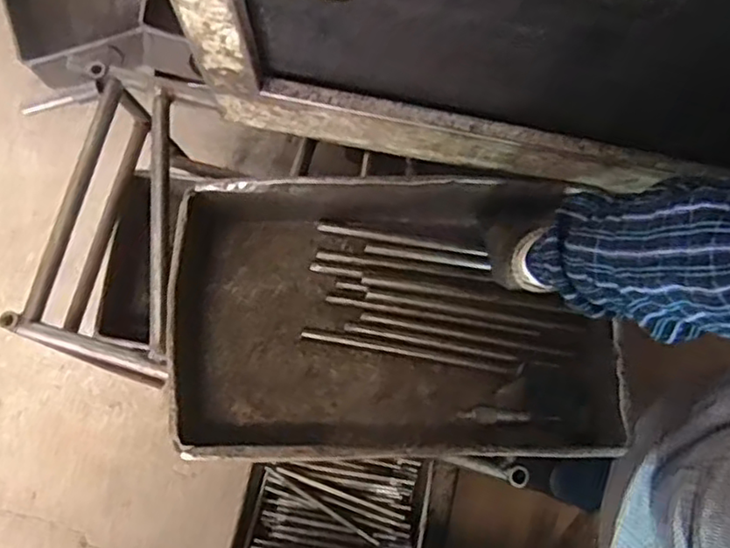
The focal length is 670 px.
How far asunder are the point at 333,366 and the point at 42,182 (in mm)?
1100

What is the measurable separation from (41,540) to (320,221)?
1.002 m

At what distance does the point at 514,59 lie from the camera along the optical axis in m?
0.572

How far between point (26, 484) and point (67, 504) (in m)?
0.097

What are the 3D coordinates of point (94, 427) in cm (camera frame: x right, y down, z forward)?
(-56.4, 32.0, 140.3)

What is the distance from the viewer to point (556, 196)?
72.3cm

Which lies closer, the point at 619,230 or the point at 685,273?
the point at 685,273

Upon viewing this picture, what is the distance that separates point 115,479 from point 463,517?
0.709 meters

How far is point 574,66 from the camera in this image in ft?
1.877

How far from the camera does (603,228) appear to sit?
48.3 cm

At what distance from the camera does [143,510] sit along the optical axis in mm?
1376

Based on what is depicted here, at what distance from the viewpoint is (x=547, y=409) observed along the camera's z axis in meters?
0.757

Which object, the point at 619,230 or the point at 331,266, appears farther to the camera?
the point at 331,266

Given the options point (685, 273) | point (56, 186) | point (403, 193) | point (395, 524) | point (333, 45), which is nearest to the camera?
point (685, 273)

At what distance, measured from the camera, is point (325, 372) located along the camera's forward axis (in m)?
0.782

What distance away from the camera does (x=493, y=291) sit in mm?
787

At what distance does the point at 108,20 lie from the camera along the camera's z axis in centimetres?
170.4

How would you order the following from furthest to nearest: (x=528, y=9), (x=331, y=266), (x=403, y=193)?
(x=331, y=266), (x=403, y=193), (x=528, y=9)

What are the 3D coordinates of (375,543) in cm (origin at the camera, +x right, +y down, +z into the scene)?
(1.9, 49.8, 124.5)

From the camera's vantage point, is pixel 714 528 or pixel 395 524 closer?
pixel 714 528

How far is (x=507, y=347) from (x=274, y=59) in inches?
16.09

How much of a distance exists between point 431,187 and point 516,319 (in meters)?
0.190

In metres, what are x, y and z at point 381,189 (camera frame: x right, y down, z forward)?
(0.017, -0.090, 0.718)
